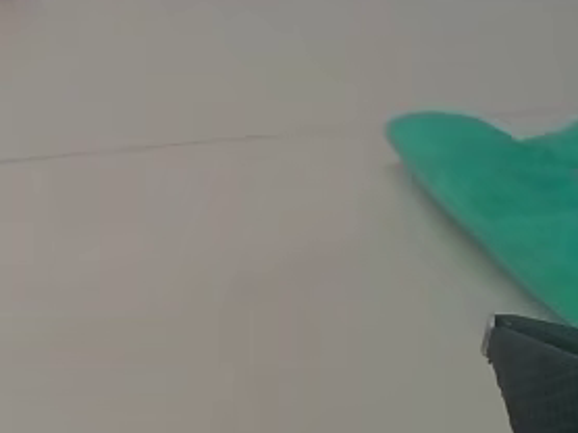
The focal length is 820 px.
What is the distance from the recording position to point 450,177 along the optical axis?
0.846 ft

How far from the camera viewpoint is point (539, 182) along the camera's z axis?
25.9 centimetres

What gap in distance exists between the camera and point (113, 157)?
12.97 inches

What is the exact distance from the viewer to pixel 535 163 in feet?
0.874

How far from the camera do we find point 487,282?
0.231 meters

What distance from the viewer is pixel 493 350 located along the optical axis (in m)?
0.107

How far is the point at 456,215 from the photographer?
25.2cm
